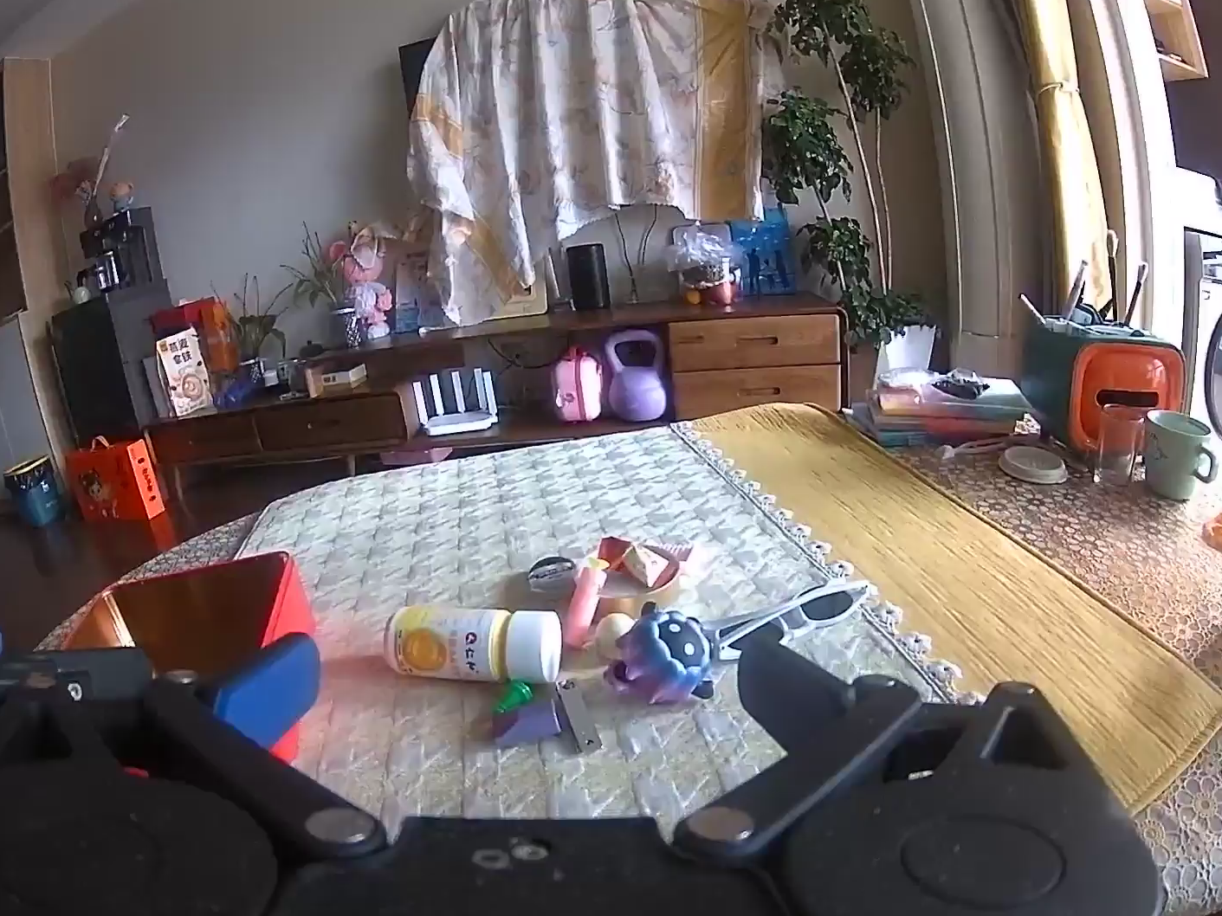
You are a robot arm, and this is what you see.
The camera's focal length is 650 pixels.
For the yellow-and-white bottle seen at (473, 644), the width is 2 inches.
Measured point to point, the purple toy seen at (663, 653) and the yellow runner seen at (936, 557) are 10 inches apart.
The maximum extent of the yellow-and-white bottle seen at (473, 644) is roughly 4 inches.
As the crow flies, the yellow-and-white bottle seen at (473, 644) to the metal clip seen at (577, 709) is 3 inches.
